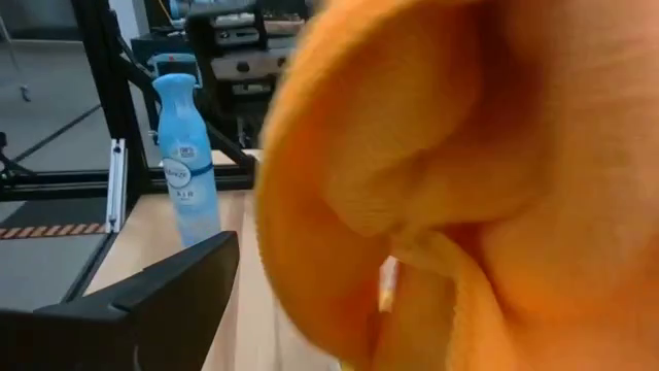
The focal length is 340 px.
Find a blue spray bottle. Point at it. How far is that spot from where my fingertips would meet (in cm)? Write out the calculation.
Where the fingertips would meet: pixel (363, 244), depth ≈ 10.9 cm
Blue spray bottle: pixel (185, 164), depth ≈ 40.0 cm
Ahead = object depth - fingertip depth = 40.0 - 10.9 = 29.1 cm
Right of the fingertips ≈ -18.4 cm
Down from the fingertips ≈ -4.6 cm
Total distance = √(ahead² + right² + down²) = √(29.1² + (-18.4)² + (-4.6)²) = 34.7 cm
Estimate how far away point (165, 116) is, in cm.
38.2
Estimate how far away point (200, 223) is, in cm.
44.4
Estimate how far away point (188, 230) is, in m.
0.447
